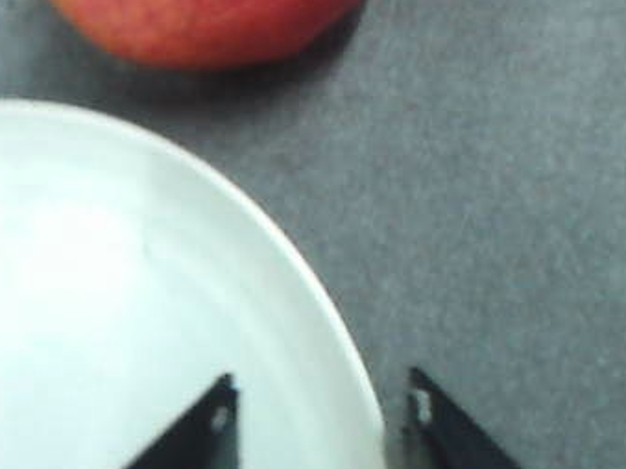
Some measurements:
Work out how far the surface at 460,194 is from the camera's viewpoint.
About 17.5 centimeters

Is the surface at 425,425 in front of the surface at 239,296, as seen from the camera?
Yes

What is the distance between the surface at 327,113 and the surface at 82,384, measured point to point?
About 7.9 centimeters

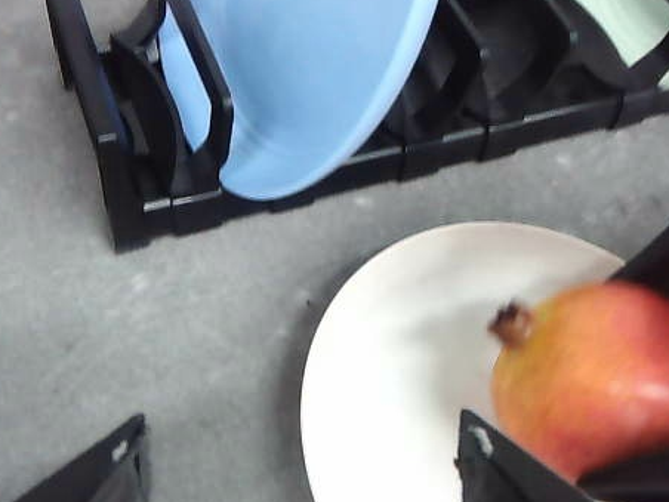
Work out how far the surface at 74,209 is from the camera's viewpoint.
About 32.7 centimeters

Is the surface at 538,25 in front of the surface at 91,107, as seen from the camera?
No

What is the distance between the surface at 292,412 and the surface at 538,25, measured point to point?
About 23.8 centimeters

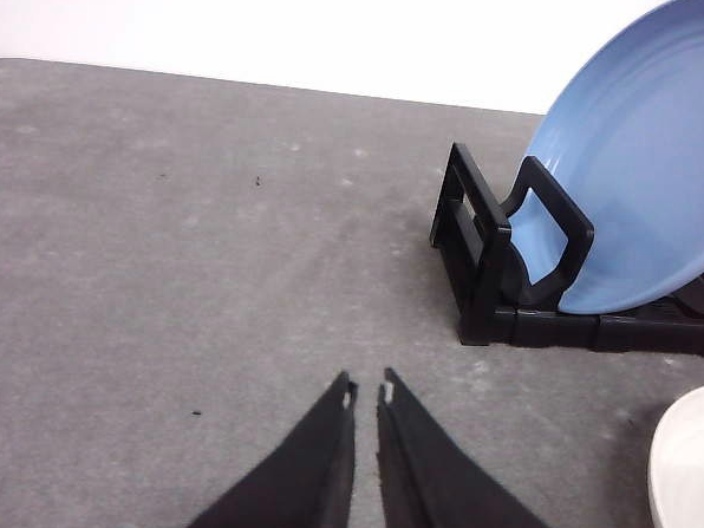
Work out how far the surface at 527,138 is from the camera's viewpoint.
About 64.4 centimeters

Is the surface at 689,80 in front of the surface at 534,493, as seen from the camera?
No

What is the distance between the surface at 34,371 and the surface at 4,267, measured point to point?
About 9.7 centimeters

